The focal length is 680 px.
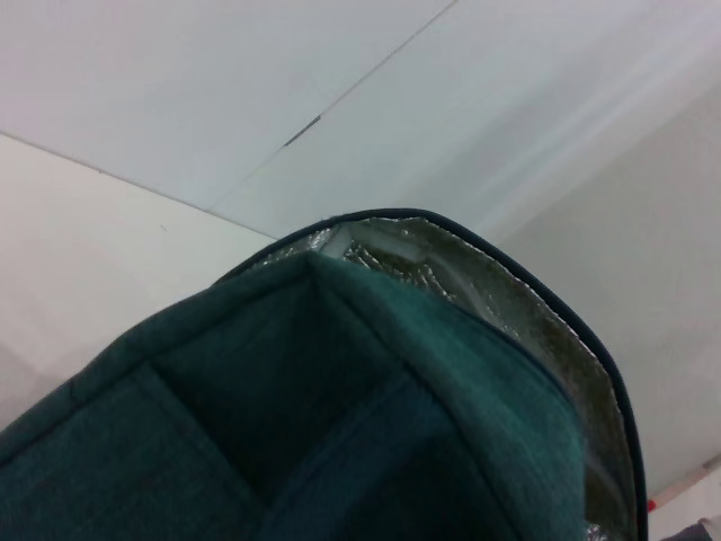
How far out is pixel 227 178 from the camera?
24.82 inches

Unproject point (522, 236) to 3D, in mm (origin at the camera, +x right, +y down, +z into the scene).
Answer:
(412, -92, 1681)

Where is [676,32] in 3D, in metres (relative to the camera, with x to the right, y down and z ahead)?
(0.481, -0.360, 1.031)

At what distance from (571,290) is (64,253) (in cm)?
142.6

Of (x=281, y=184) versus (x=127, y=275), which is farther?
(x=281, y=184)

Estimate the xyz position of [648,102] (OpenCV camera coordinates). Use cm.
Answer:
(55.9, -32.6, 131.5)

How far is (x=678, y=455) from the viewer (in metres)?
1.597

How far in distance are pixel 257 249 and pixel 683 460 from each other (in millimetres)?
1296

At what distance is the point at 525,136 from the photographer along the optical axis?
1.033 meters

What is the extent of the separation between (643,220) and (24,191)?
1498mm

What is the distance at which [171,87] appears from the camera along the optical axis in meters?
0.480

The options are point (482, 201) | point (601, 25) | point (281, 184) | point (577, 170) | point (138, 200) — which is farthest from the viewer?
point (577, 170)

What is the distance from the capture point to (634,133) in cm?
150.4

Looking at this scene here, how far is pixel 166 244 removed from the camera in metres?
0.548

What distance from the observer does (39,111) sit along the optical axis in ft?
1.418

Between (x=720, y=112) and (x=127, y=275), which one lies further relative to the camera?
(x=720, y=112)

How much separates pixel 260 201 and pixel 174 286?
221mm

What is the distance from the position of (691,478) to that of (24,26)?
5.394 ft

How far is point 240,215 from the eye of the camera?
0.717 m

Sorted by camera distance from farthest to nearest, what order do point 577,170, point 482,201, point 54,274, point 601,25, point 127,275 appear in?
point 577,170 > point 482,201 > point 601,25 > point 127,275 > point 54,274

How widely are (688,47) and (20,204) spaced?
1106mm

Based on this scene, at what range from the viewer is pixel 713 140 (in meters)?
1.600

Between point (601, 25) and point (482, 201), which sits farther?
point (482, 201)
